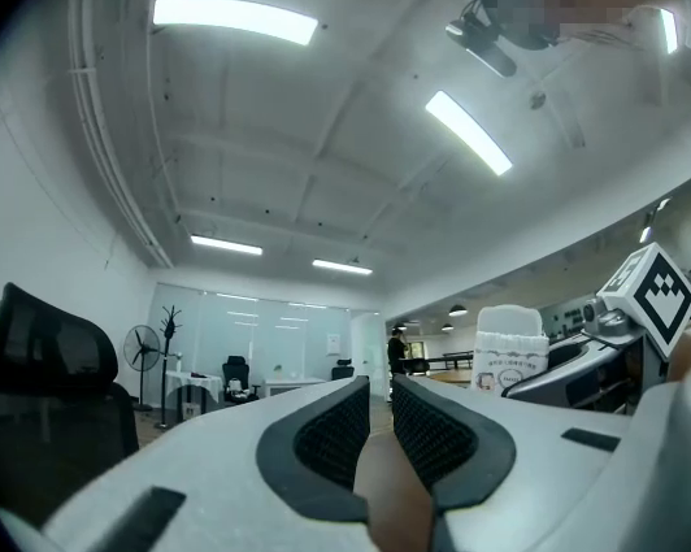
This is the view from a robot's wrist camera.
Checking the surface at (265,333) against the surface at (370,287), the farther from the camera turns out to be the surface at (370,287).
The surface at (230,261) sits 4.03 m from the camera.
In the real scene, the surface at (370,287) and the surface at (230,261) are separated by 3.47 m, point to point.
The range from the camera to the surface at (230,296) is 3.76 m.
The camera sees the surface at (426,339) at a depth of 5.09 m.
